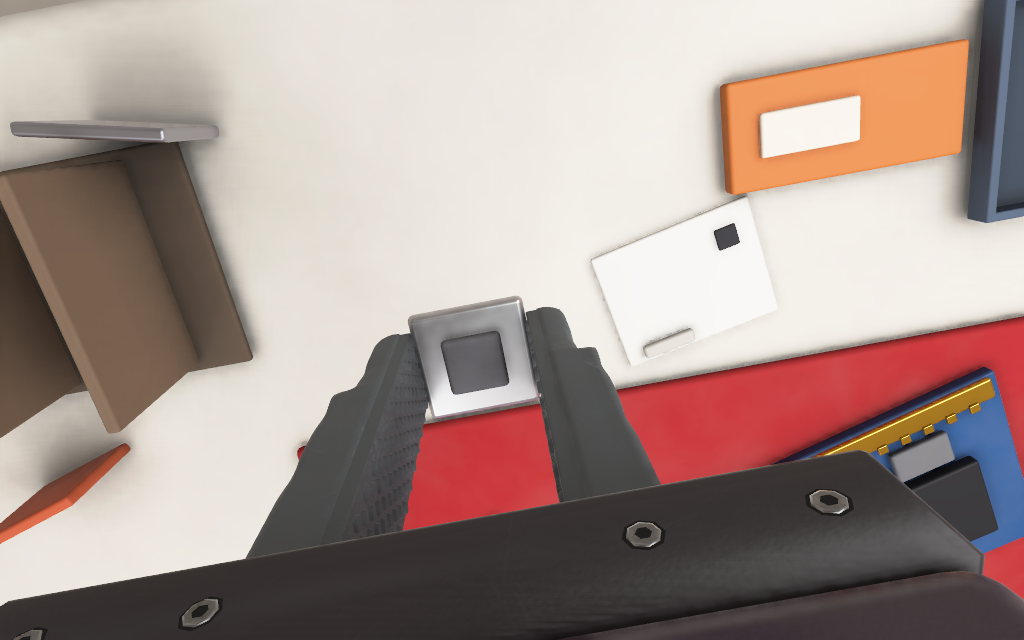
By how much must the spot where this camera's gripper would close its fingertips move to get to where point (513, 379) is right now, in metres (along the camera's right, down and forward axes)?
(0.012, 0.007, -0.001)

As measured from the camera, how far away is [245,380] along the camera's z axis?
1.123ft

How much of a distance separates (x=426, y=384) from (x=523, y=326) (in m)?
0.035

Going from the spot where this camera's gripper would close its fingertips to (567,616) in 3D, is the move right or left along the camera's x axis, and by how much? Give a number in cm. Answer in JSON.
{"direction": "right", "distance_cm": 1.7}

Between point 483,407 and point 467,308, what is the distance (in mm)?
33

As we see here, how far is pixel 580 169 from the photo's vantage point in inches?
12.27

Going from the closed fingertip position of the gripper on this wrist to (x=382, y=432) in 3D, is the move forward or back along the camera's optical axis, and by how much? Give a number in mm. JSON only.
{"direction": "back", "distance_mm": 57}

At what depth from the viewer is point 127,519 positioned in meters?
0.369

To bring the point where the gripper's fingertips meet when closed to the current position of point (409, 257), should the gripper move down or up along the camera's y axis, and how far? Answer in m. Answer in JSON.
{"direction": "up", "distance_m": 0.045}

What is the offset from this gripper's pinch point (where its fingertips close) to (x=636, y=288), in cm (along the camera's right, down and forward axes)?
(8.1, -2.9, 14.6)

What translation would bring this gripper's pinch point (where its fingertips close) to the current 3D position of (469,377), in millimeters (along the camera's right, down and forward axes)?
(-2, 6, -6)

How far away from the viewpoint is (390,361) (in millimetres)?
161

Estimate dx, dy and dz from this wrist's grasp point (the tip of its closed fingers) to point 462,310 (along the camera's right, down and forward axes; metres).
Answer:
(-0.003, -0.014, -0.009)

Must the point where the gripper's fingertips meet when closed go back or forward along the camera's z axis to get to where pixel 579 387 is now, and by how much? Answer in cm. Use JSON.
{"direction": "back", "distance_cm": 6.0}

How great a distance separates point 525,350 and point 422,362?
1.24 inches

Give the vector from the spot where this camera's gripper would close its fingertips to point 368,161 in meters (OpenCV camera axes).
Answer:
(-0.062, -0.093, 0.121)

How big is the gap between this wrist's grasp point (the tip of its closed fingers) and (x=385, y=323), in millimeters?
162

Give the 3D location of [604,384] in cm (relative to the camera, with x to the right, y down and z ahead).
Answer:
(1.9, 1.4, 12.5)

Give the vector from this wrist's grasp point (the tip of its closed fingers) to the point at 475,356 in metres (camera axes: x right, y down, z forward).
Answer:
(0.000, -0.001, -0.008)

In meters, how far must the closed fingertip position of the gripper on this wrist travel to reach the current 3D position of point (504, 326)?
0.015
